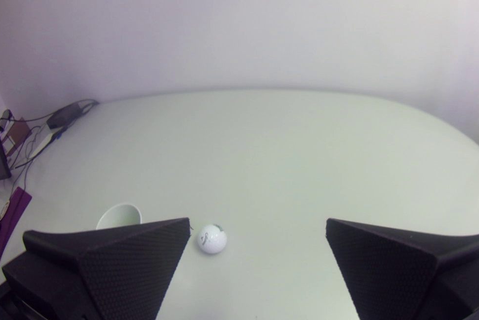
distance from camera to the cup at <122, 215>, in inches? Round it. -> ~11 inches
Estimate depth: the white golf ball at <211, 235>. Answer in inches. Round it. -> ~12 inches
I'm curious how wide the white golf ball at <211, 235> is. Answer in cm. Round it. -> ~4 centimeters
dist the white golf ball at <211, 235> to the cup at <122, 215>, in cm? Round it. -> ~13 centimeters
